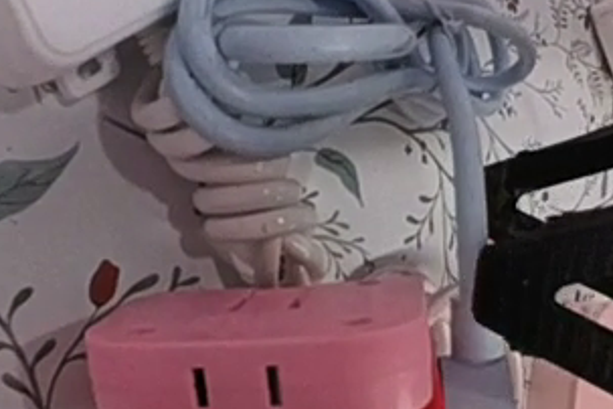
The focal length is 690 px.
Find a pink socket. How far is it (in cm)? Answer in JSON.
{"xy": [334, 355], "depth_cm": 10.8}
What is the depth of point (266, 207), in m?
0.163
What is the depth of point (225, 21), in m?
0.145
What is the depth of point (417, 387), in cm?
11.2
